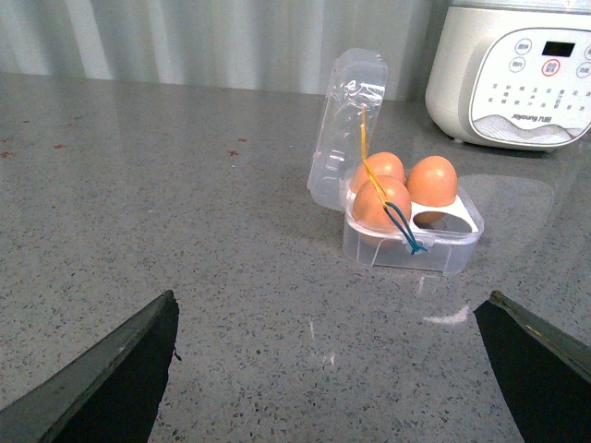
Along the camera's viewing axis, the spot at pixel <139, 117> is 54.1 cm out.
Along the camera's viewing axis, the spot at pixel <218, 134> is 49.5 cm out.
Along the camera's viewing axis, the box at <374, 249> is 25.7 cm out.
